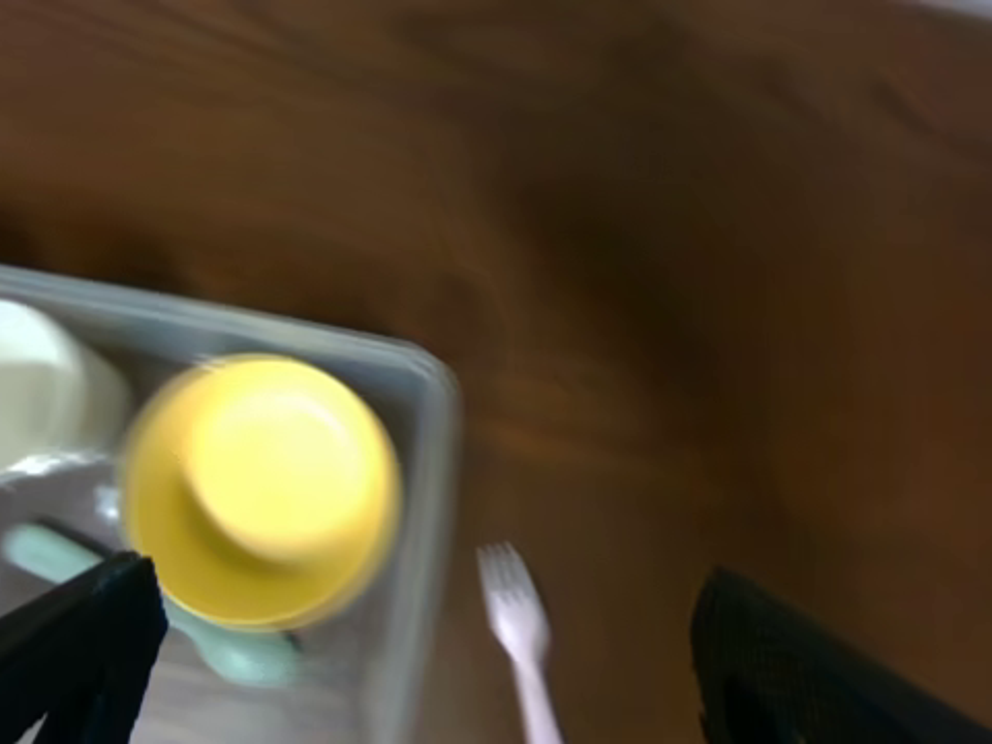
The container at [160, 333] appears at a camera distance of 30.3 cm.
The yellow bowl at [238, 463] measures 12.0 cm across.
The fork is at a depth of 35.2 cm.
